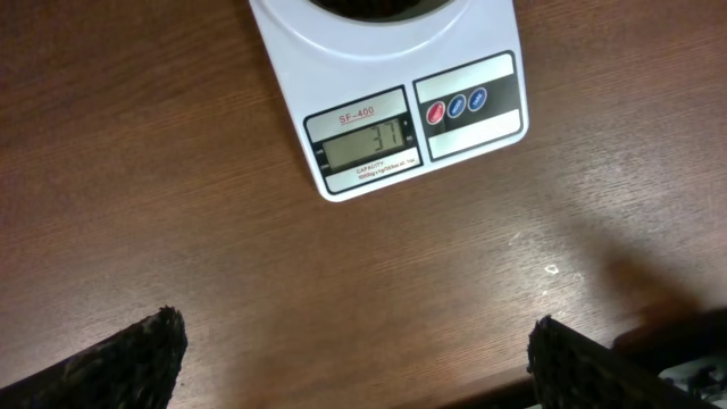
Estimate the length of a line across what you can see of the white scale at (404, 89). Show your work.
Actual span ≈ 15.2 cm
Opposite edges: (287, 103), (517, 28)
Span in pixels = sqrt((517 - 287)^2 + (103 - 28)^2) = 242 px
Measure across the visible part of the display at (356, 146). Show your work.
Actual span ≈ 5.1 cm
Opposite edges: (328, 157), (400, 130)
Span in pixels = sqrt((400 - 328)^2 + (157 - 130)^2) = 77 px
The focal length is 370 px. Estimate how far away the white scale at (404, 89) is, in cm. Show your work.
Depth = focal length * actual span / span in pixels = 370 * 15.2 / 242 = 23.2 cm
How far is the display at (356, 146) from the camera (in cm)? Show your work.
Depth = focal length * actual span / span in pixels = 370 * 5.1 / 77 = 24.5 cm
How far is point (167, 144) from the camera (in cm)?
25.1
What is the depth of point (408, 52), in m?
0.226
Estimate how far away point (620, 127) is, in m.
0.277
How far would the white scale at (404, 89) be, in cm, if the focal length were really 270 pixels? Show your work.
Depth = focal length * actual span / span in pixels = 270 * 15.2 / 242 = 17.0 cm
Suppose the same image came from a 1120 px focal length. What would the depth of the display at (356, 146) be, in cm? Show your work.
Depth = focal length * actual span / span in pixels = 1120 * 5.1 / 77 = 74.2 cm
